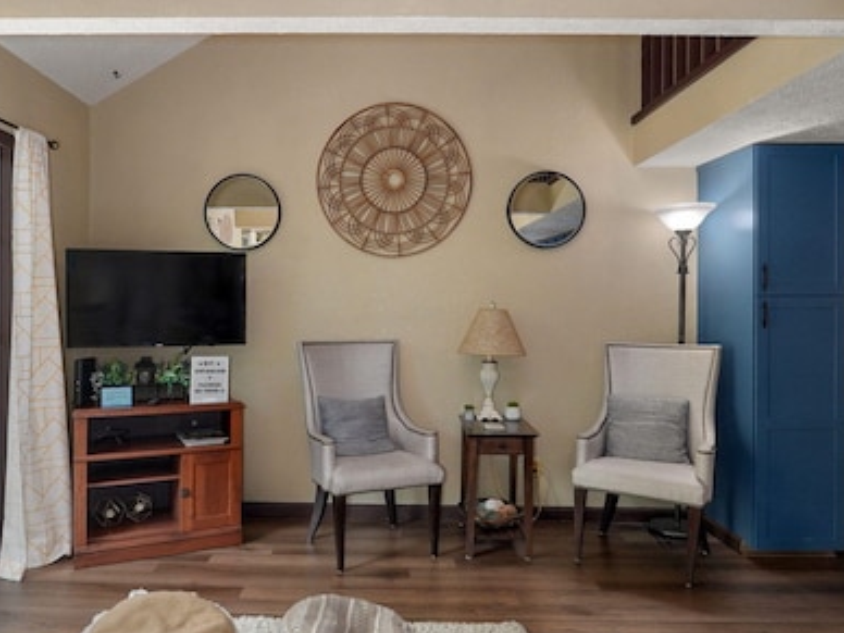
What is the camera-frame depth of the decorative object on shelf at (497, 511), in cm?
371.5
